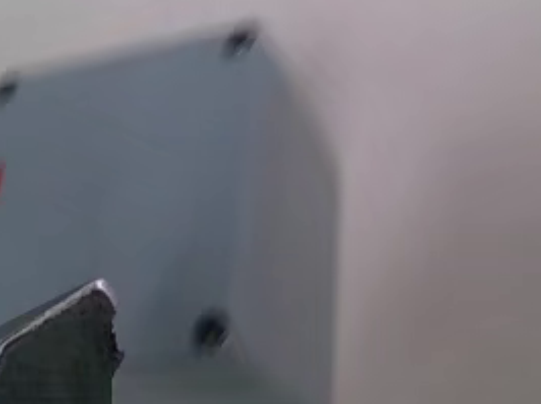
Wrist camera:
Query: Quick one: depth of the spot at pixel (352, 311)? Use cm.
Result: 18.0
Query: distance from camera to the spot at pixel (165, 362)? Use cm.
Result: 12.8
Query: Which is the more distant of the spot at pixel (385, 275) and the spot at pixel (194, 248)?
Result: spot at pixel (385, 275)
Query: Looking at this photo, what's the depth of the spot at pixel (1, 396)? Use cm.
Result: 7.7
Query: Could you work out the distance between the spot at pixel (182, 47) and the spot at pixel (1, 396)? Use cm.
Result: 9.8
